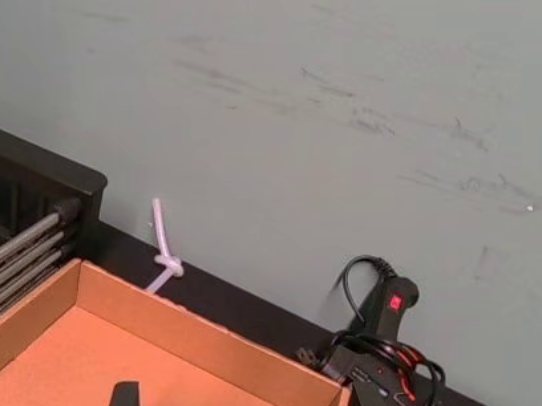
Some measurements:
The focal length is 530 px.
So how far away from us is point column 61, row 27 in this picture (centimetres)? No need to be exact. It's 42cm away.
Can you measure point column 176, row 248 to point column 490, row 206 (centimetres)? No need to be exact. They're about 25cm apart.
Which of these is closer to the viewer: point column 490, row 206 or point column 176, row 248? Going with point column 490, row 206.
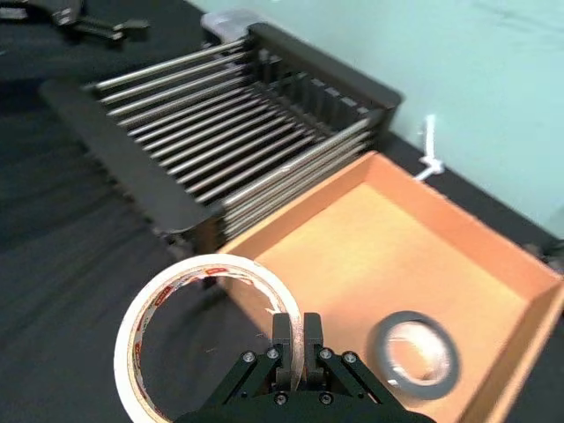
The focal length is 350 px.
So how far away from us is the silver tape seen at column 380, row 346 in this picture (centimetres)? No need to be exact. It's 24cm away.
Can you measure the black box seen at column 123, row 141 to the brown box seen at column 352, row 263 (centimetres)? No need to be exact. They're about 21cm apart.
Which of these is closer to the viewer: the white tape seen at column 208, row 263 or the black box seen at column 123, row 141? Going with the white tape.
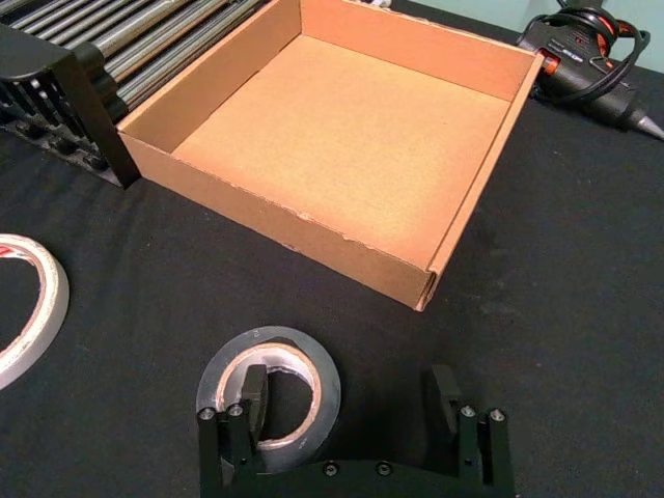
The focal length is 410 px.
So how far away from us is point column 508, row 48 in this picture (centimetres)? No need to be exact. It's 28cm away.
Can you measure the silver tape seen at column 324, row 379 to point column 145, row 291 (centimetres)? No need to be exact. They're about 11cm apart.
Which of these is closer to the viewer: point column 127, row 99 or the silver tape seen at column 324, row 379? Going with the silver tape seen at column 324, row 379.
